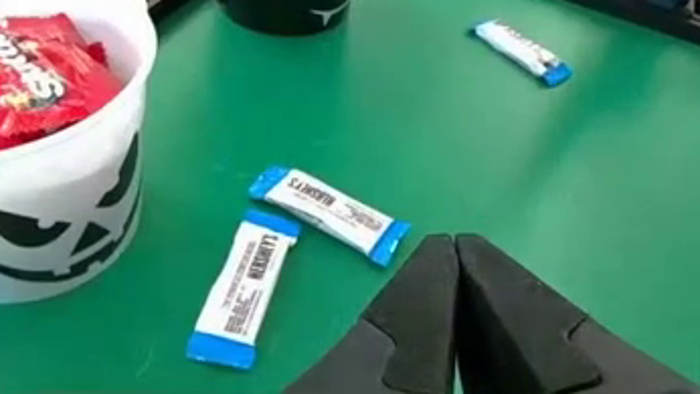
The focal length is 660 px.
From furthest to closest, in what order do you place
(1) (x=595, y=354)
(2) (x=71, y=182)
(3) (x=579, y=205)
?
(3) (x=579, y=205) > (2) (x=71, y=182) > (1) (x=595, y=354)

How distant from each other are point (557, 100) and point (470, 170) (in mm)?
117

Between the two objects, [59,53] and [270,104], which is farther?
[270,104]

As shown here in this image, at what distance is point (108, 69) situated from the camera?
0.345 meters

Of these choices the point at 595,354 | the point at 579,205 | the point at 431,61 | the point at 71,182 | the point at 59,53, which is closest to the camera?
the point at 595,354

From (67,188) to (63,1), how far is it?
11.6cm

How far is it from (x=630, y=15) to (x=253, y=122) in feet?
1.238

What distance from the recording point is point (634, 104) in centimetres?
50.4

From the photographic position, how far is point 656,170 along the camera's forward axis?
454mm

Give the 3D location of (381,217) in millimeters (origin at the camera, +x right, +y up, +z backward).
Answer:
(19, -11, -389)

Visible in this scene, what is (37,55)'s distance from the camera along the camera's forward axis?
308 millimetres

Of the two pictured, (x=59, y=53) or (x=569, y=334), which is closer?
(x=569, y=334)

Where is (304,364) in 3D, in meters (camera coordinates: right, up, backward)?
(-0.022, -0.083, -0.334)

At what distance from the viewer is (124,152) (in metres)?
0.310

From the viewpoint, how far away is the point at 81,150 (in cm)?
27.8

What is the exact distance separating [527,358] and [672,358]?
0.337m

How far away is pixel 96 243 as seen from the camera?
0.334m

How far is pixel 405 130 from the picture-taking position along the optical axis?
1.498 ft

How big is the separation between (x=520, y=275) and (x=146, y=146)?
0.370m

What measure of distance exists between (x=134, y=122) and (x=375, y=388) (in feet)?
0.883

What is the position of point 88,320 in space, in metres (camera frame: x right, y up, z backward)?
(-0.129, -0.061, -0.340)

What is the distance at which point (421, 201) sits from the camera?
1.357 ft

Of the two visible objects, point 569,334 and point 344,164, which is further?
point 344,164
